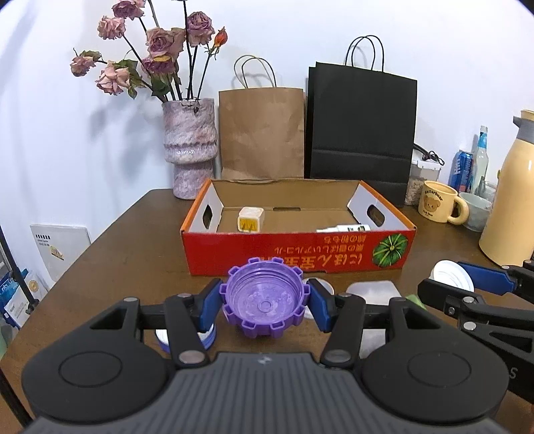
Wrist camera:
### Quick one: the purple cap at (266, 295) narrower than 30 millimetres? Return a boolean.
False

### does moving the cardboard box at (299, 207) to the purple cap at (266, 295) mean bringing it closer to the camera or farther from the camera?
Closer

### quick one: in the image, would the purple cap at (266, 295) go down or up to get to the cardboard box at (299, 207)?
Up

